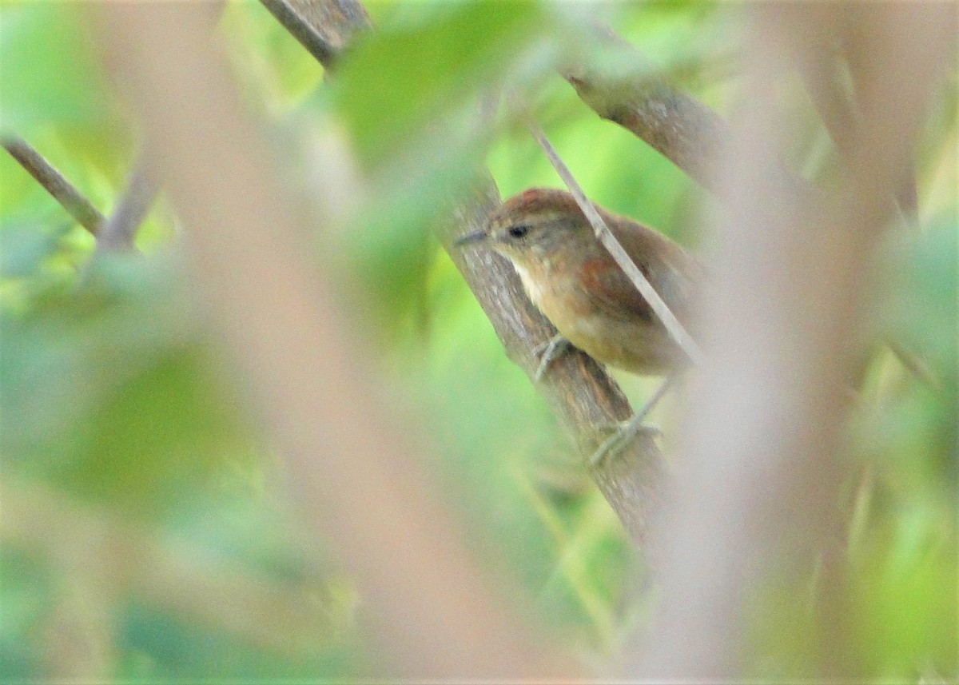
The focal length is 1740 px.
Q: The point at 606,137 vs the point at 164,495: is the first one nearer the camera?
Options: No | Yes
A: No
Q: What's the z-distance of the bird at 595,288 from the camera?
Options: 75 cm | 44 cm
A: 44 cm
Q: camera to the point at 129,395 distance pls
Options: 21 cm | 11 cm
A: 21 cm
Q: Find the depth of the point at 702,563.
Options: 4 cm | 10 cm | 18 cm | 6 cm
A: 18 cm
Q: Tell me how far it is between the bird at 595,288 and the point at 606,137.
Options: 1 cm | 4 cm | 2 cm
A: 4 cm
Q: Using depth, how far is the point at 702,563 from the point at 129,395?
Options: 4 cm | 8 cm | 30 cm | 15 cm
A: 8 cm
